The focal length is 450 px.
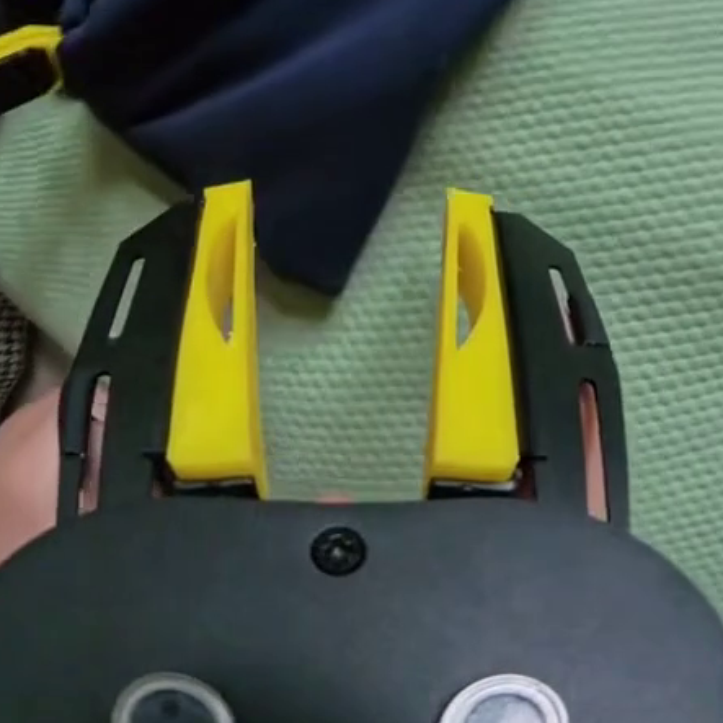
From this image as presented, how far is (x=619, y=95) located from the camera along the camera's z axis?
17.2 centimetres

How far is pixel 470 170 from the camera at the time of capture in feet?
0.653

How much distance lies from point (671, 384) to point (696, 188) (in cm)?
9.4

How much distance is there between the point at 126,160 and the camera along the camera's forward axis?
10.47 inches

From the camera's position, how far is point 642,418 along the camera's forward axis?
0.659 ft

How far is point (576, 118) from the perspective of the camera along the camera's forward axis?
0.591 ft

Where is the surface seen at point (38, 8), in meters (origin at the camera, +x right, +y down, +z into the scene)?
(-0.266, -0.252, 0.226)

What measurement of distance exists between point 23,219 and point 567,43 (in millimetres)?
436

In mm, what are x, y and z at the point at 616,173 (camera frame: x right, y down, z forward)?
(122, -80, 181)

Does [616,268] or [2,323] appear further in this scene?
[2,323]

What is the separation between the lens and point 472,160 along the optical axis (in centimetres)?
19.8

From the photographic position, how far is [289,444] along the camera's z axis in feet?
0.849

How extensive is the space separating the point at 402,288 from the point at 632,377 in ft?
0.395

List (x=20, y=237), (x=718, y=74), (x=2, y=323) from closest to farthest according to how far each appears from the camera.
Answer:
1. (x=718, y=74)
2. (x=20, y=237)
3. (x=2, y=323)

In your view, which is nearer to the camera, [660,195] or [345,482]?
[660,195]

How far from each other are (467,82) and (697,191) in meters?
0.128

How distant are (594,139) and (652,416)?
137 mm

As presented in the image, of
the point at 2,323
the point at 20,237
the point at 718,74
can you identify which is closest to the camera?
the point at 718,74

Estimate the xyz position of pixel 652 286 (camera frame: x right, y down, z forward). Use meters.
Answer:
(0.136, -0.026, 0.188)

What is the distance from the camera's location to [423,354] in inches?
8.88

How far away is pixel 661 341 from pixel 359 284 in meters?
0.151

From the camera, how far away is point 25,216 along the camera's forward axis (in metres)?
0.321
